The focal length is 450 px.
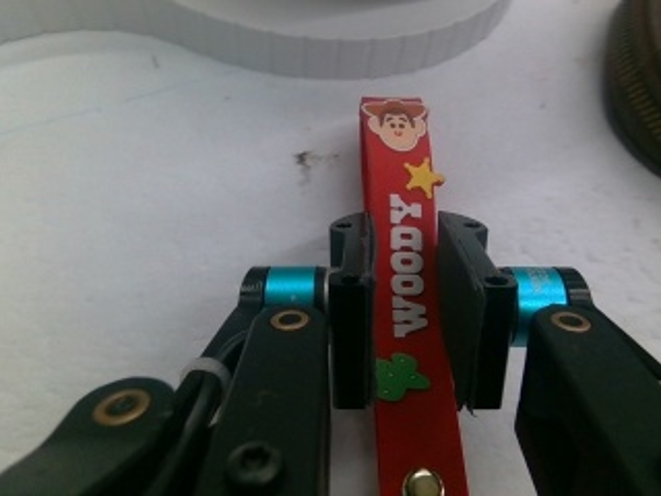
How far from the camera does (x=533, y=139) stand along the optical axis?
142 mm

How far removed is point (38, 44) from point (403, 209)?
0.125m

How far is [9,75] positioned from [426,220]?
127 millimetres

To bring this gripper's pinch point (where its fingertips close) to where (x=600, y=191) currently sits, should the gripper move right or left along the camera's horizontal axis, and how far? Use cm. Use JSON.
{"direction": "right", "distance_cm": 6.6}

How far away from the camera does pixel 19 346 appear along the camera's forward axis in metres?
0.103

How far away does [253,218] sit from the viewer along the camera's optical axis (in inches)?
4.78

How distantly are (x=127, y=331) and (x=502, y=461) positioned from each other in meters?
0.090

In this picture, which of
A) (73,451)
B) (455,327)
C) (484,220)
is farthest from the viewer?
(484,220)

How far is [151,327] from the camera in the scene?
0.107 m

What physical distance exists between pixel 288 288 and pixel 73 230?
0.221 ft

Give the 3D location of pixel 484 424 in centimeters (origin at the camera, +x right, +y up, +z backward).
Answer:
(3.5, -4.1, -10.0)

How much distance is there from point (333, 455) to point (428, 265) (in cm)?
4.4

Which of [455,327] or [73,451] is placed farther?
[455,327]

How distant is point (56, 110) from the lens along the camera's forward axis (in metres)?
0.132

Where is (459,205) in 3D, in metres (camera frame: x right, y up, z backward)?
(0.038, 0.012, -0.128)

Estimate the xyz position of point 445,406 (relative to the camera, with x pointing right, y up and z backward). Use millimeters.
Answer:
(22, -30, -84)

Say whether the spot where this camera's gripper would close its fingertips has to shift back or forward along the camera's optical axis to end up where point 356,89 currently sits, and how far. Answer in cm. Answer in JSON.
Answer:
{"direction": "forward", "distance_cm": 3.2}

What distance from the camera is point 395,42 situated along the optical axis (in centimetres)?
14.0

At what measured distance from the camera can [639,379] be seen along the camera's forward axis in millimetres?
54

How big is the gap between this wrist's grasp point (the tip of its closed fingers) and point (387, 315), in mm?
24

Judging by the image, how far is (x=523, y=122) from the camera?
0.145m

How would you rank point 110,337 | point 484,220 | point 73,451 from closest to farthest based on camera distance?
point 73,451
point 110,337
point 484,220

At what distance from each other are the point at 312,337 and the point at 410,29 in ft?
0.379

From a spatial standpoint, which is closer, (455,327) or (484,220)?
(455,327)

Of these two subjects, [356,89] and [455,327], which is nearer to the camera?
[455,327]

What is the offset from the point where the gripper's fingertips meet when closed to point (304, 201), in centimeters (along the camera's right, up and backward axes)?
(-2.5, 2.0, -1.2)

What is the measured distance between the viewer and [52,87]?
135mm
